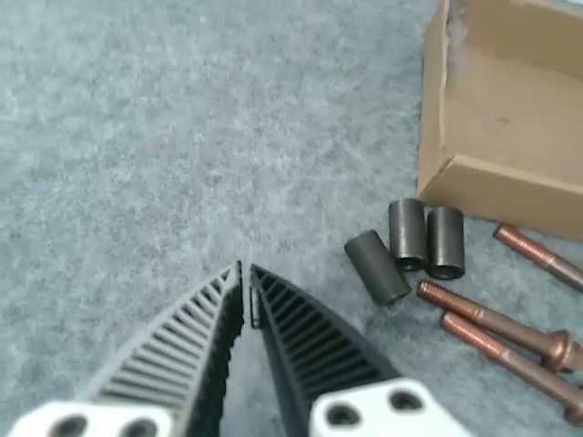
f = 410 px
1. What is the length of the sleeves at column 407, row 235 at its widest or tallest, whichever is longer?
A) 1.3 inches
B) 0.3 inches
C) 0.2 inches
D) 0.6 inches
A
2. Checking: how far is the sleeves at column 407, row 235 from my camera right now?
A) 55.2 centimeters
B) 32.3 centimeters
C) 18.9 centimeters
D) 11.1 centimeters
C
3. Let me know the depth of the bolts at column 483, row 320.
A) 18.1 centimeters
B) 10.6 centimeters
A
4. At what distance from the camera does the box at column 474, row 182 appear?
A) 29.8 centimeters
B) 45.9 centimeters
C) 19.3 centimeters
C
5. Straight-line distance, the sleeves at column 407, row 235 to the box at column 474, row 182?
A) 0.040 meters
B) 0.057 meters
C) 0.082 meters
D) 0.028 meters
A
